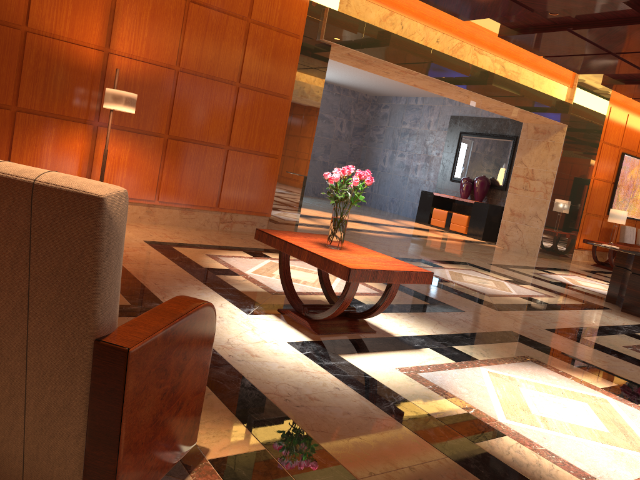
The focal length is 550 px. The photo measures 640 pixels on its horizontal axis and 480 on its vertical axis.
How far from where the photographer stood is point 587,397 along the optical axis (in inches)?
134

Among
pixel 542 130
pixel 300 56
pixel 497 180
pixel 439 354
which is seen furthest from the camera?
pixel 497 180

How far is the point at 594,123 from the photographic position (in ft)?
38.2

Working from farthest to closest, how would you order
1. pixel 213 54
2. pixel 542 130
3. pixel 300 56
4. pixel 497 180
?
pixel 497 180 → pixel 542 130 → pixel 300 56 → pixel 213 54

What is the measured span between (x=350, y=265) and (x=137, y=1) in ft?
14.4

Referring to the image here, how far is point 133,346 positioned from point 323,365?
72.3 inches

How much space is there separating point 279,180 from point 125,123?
86.4 inches

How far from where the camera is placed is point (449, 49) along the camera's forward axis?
899 centimetres

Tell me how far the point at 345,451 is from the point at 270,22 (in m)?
5.96

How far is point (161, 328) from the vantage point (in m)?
1.54

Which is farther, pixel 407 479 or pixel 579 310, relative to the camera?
pixel 579 310

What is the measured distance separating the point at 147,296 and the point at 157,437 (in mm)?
2237

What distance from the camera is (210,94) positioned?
6.77 m

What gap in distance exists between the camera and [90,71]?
5955 millimetres

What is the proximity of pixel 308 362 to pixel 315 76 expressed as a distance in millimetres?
5287

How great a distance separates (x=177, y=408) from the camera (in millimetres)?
1751

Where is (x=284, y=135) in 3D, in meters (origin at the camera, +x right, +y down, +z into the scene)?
(-0.49, -1.11, 7.50)

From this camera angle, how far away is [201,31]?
6560mm

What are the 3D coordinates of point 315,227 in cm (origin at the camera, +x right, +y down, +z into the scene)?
(-8, 17, 937)

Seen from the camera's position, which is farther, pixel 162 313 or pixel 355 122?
pixel 355 122

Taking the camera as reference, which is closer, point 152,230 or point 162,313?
point 162,313

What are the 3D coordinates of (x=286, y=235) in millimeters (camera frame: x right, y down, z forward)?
(-248, 130, 4111)

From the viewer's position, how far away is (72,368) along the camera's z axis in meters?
1.44
